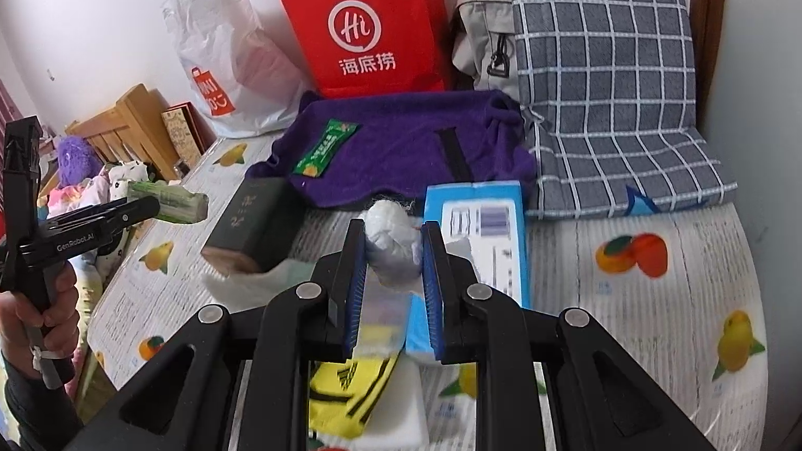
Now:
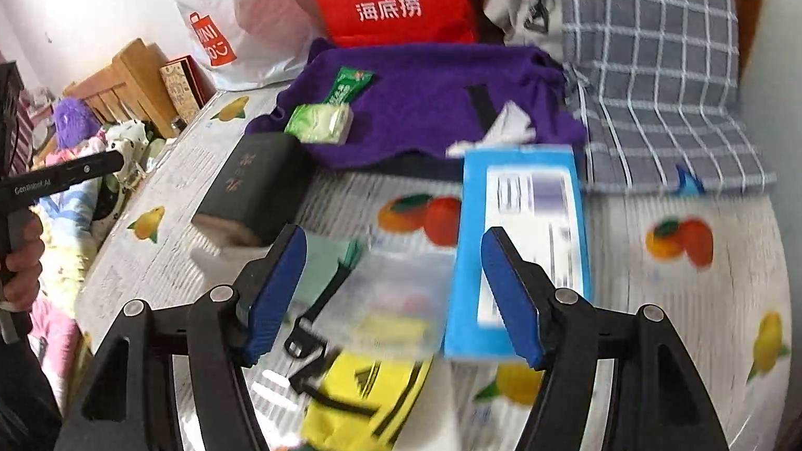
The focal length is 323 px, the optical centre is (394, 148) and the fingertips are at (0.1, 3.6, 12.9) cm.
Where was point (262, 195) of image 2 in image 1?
[262, 230]
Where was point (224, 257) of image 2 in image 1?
[231, 281]
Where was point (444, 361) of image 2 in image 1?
[409, 360]
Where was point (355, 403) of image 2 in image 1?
[337, 394]
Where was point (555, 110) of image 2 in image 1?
[513, 147]
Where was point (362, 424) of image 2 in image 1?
[340, 407]
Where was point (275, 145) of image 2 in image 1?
[272, 188]
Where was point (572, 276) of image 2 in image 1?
[512, 288]
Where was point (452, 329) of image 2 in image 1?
[412, 331]
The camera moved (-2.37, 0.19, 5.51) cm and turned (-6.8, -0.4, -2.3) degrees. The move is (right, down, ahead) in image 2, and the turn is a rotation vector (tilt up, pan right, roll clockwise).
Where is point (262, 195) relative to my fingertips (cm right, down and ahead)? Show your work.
Same point in image 1: (262, 230)
Lens distortion: too large to triangulate
Estimated depth ≈ 26.8 cm
Right of the camera ≈ -11.7 cm
Down from the camera ≈ 4.2 cm
From the fingertips = (right, down, depth) - fingertips = (-11.7, 4.2, 26.8) - (0.1, 3.6, 12.9) = (-11.8, 0.6, 13.9) cm
Between the fingers? no
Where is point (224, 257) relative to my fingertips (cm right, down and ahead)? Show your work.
Same point in image 1: (231, 281)
Lens distortion: too large to triangulate
Estimated depth ≈ 24.4 cm
Right of the camera ≈ -15.0 cm
Down from the camera ≈ 9.6 cm
From the fingertips = (right, down, depth) - fingertips = (-15.0, 9.6, 24.4) - (0.1, 3.6, 12.9) = (-15.1, 6.0, 11.5) cm
Between the fingers? no
